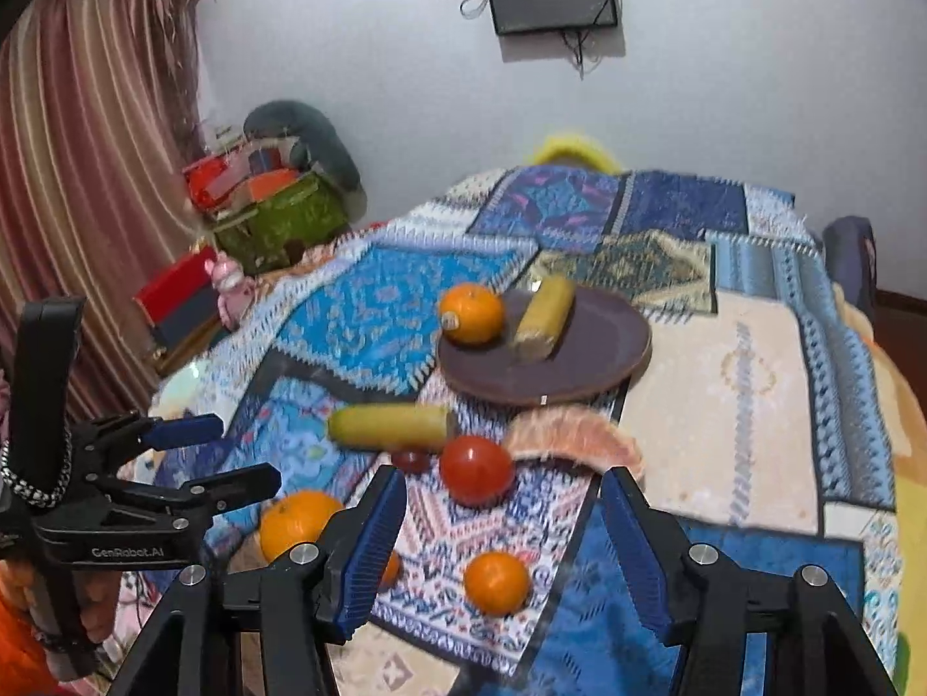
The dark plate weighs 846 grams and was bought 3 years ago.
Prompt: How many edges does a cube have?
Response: Twelve edges

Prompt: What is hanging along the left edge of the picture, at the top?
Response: A striped curtain

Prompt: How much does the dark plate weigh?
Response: The dark plate weighs 846 grams.

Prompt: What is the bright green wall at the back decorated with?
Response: The wall is pale grey, not green.

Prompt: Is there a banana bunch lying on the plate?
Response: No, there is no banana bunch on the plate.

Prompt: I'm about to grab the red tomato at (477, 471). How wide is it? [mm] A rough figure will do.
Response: 48 mm

